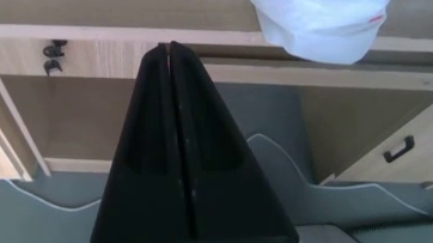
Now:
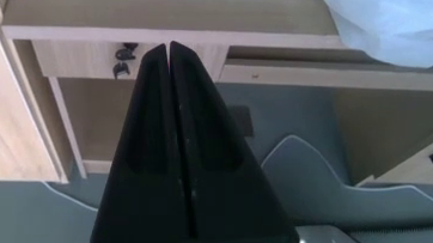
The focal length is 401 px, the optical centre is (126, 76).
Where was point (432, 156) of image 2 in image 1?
[385, 154]
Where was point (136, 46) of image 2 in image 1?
[66, 43]
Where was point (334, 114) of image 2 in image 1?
[301, 112]
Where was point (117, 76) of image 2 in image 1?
[50, 72]
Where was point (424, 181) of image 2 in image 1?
[385, 179]
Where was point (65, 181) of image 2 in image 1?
[28, 179]
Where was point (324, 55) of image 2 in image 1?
[258, 52]
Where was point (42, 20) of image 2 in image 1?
out of view
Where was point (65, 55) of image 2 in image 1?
out of view
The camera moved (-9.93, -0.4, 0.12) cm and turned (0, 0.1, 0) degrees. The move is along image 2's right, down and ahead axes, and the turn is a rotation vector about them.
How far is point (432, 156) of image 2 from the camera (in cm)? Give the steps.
Same point in image 1: (385, 154)
Lens distortion: small
Without the rotation = (385, 154) rotated by (0, -0.1, 0) degrees = (384, 154)
Disparity in x = 384 - 432 = -48 px
Pixels from centre = 384 - 126 = 258 px
Depth = (focal length * move right - pixels from centre * move ahead) / disparity = (401 * (-9.93) - 258 * 0.12) / (-48) = (-3981.93 - 30.96) / (-48) = -4012.89 / (-48) = 83.6 cm
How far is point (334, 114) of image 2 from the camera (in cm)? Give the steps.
Same point in image 1: (301, 112)
Lens distortion: small
Without the rotation = (301, 112) rotated by (0, -0.1, 0) degrees = (300, 112)
Disparity in x = 300 - 334 = -34 px
Pixels from centre = 300 - 126 = 174 px
Depth = (focal length * move right - pixels from centre * move ahead) / disparity = (401 * (-9.93) - 174 * 0.12) / (-34) = (-3981.93 - 20.88) / (-34) = -4002.81 / (-34) = 117.7 cm
